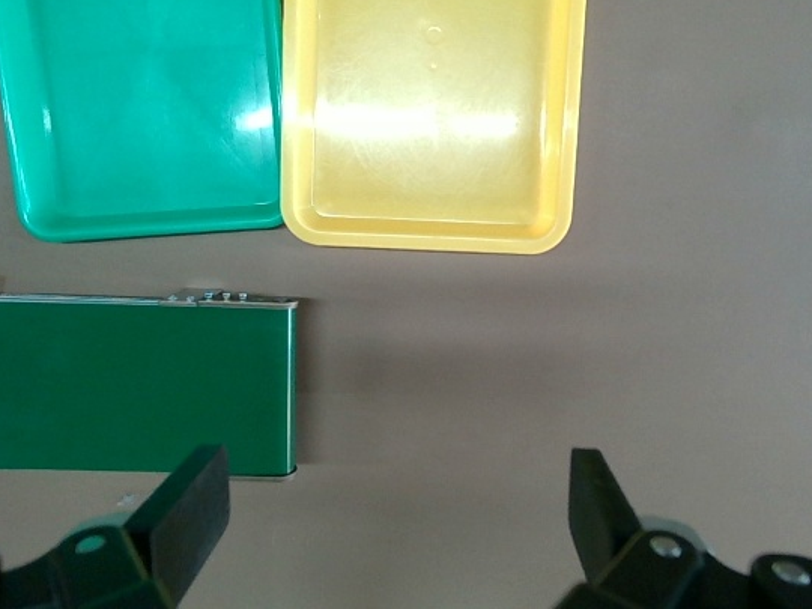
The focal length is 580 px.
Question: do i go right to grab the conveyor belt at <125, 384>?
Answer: no

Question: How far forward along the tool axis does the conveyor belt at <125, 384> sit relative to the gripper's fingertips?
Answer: about 33 cm

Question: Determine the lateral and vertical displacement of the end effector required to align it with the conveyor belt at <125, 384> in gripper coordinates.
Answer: left: 26 cm and down: 9 cm

